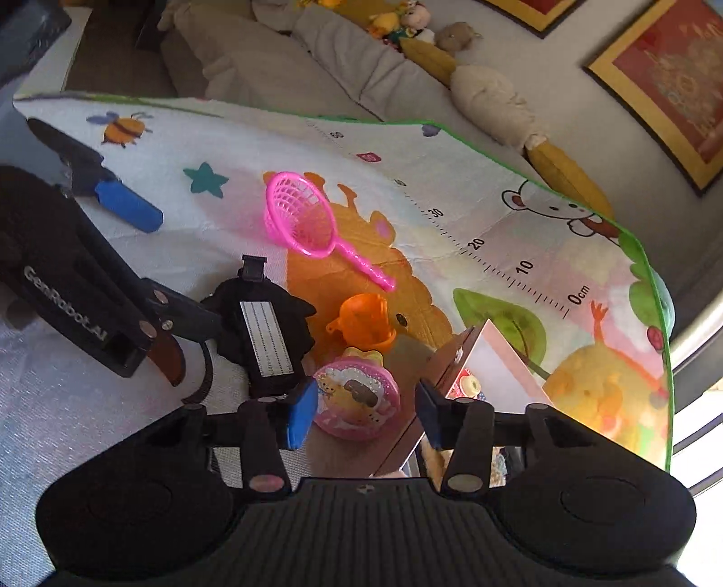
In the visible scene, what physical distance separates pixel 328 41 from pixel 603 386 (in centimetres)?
178.3

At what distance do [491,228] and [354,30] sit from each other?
1.405 meters

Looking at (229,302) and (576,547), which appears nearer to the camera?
(576,547)

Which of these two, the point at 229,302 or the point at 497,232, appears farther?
the point at 497,232

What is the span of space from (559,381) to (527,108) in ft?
3.263

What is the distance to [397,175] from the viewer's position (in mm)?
668

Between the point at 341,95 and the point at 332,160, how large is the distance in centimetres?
91.5

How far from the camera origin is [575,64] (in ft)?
2.983

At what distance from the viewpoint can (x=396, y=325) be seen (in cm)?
31.7

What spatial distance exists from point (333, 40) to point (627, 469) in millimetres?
1850

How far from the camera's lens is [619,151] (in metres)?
0.910

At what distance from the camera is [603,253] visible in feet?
1.570

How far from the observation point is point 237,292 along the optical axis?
0.216 metres

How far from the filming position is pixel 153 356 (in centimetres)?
16.1

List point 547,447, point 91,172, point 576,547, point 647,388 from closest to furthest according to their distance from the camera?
point 576,547, point 547,447, point 91,172, point 647,388

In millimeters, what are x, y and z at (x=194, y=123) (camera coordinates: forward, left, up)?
(297, 189, 201)

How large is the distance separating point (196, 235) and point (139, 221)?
0.049 metres

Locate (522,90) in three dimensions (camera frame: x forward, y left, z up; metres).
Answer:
(1.071, -0.646, 0.885)

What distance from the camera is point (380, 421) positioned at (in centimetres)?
19.4

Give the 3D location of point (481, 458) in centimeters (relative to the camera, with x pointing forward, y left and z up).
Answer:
(6.4, -2.5, -3.3)

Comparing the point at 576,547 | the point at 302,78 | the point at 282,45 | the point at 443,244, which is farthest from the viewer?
the point at 282,45

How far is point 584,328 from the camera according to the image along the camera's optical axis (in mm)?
412

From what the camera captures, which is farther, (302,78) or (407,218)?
(302,78)
